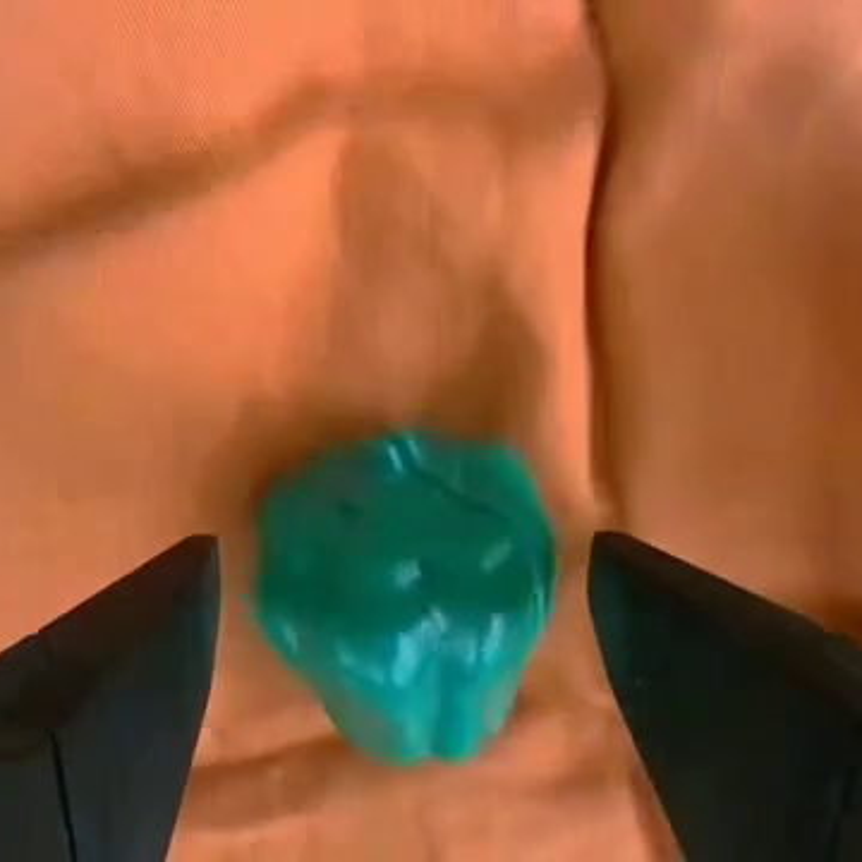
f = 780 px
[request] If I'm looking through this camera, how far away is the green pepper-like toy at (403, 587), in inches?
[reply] 4.3
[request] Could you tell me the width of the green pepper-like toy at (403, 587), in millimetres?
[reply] 45
